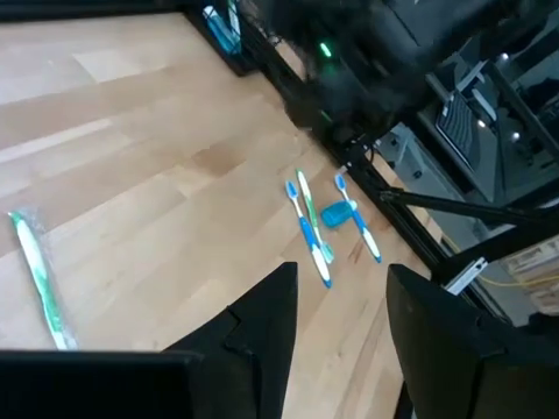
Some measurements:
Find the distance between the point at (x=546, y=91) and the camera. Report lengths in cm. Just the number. 295.0
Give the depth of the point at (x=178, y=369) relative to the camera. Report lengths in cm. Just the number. 3.5
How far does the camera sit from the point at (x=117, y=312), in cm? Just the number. 37.8
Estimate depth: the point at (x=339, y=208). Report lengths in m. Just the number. 0.666
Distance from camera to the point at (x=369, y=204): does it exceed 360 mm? Yes.
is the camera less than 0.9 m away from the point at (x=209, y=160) Yes.
